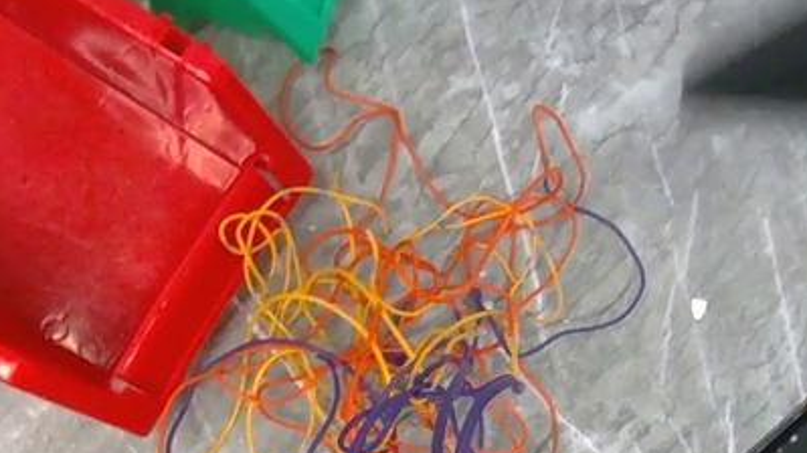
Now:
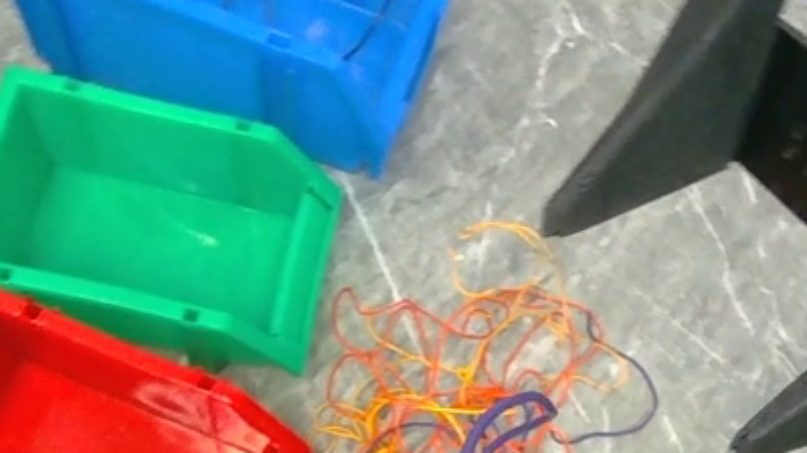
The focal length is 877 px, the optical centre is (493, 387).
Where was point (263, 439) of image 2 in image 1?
[247, 144]
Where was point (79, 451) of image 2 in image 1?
out of view
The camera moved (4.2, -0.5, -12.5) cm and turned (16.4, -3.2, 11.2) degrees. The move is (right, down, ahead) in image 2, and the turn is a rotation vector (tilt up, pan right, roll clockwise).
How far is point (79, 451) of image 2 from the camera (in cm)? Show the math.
Match in image 1: out of view, so can't triangulate
Depth by eye ≈ 47.0 cm
